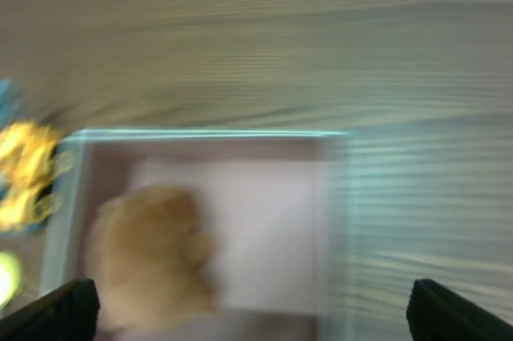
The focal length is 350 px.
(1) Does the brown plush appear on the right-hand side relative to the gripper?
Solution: no
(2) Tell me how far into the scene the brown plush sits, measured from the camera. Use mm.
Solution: 270 mm
